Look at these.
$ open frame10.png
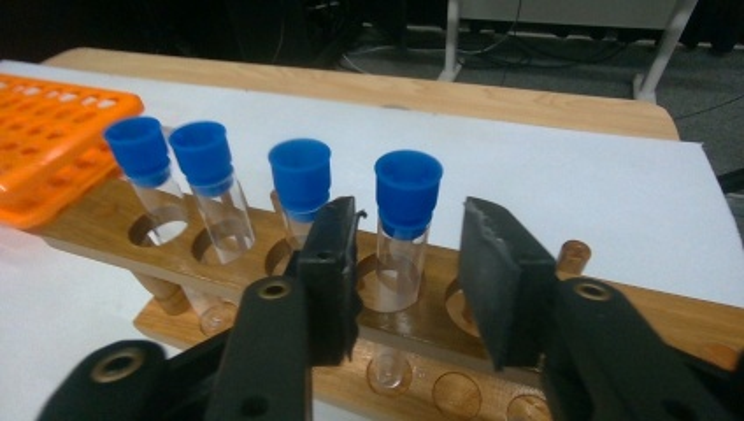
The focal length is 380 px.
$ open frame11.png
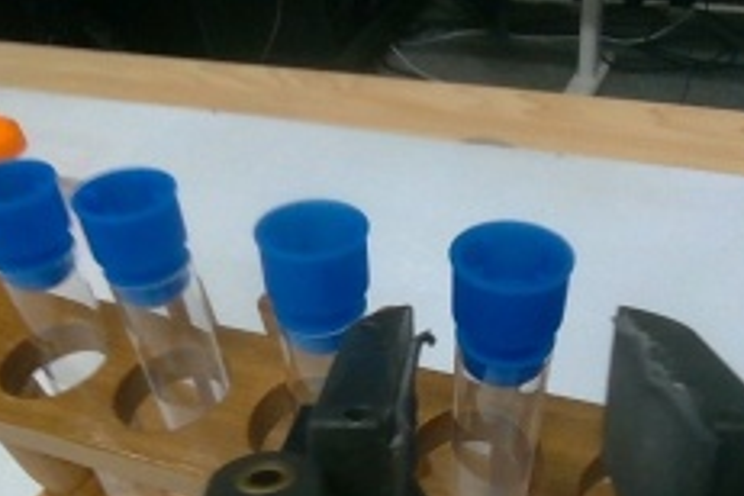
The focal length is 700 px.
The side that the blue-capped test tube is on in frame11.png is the left.
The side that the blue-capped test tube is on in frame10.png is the left.
